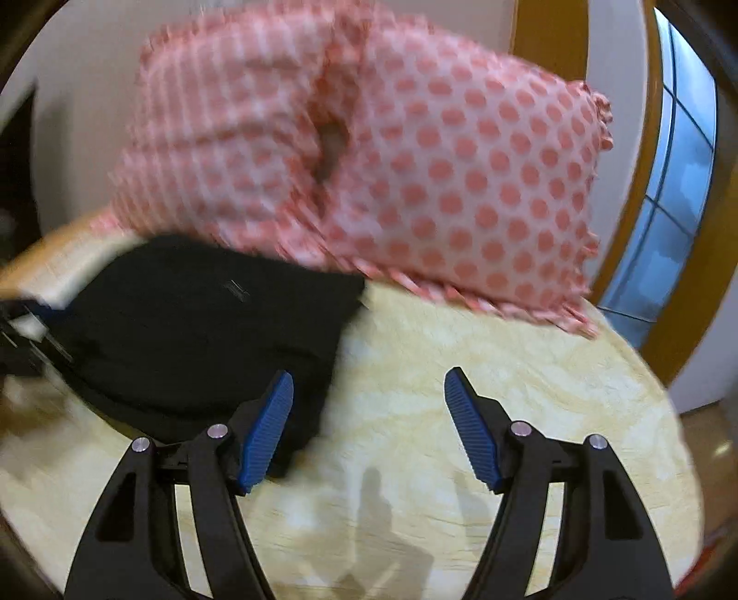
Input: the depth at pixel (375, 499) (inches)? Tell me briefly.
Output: The distance between the lens and pixel (375, 499) is 5.5in.
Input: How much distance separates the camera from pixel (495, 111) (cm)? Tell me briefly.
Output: From the lens, pixel (495, 111) is about 26.8cm away.
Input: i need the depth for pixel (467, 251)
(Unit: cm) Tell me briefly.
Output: The range from the camera to pixel (467, 251) is 32.8cm.
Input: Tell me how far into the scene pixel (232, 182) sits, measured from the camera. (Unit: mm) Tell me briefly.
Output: In camera coordinates, pixel (232, 182) has a depth of 351mm.
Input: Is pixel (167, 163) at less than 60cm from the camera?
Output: Yes.
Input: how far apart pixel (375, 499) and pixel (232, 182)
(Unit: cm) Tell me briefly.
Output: Between pixel (375, 499) and pixel (232, 182), the distance is 40.6cm.
